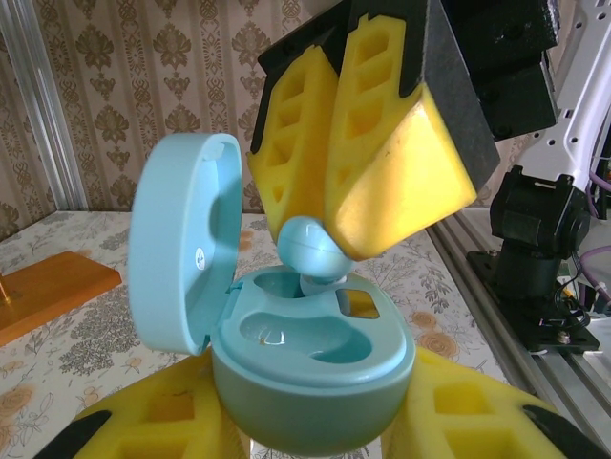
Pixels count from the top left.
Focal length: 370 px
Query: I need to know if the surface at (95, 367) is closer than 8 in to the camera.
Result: no
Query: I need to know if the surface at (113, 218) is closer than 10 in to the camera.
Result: no
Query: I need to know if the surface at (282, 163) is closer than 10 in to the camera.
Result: yes
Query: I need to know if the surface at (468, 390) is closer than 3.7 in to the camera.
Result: yes
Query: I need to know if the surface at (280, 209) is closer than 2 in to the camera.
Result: no
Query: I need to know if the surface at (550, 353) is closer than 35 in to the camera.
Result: yes
